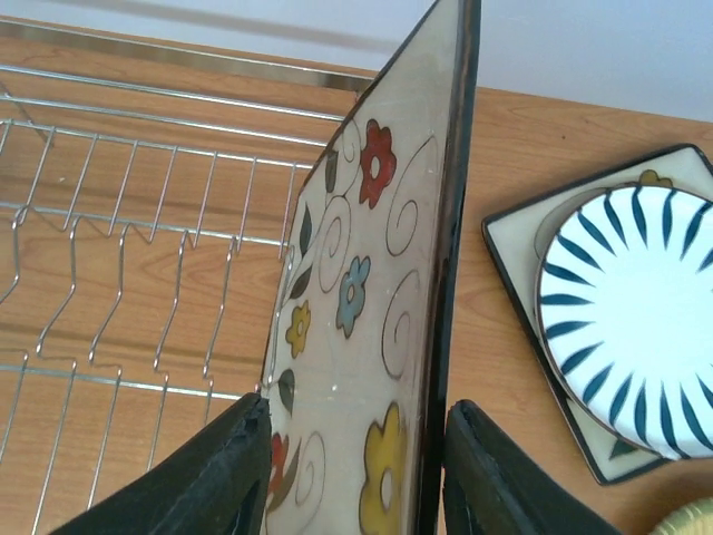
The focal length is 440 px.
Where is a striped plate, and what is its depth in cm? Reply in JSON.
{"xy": [625, 284], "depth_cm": 33.3}
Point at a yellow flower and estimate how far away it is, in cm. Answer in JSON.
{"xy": [295, 334], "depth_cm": 24.7}
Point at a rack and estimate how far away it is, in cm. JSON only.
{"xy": [145, 222], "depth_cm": 33.4}
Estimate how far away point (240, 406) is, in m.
0.09
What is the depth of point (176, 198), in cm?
34.0
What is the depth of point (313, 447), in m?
0.18
